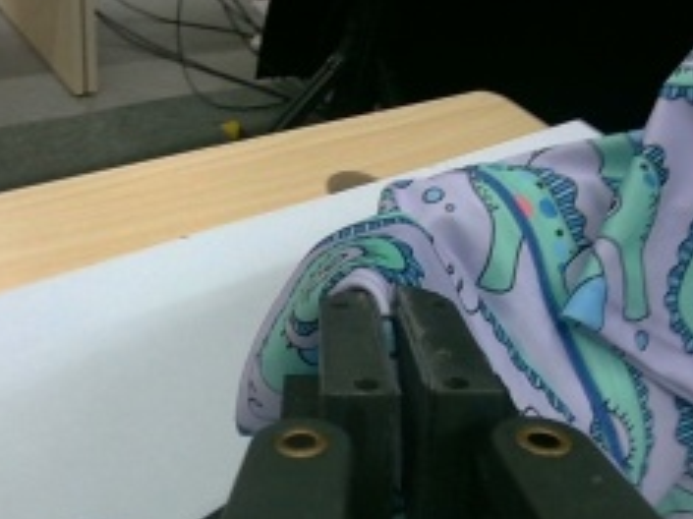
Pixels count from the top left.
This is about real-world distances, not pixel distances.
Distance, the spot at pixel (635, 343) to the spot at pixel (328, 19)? About 1.4 m, straight-line.
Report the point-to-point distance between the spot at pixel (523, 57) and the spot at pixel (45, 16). Just about 1.2 m.
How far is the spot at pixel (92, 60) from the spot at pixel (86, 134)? It's about 0.2 m.
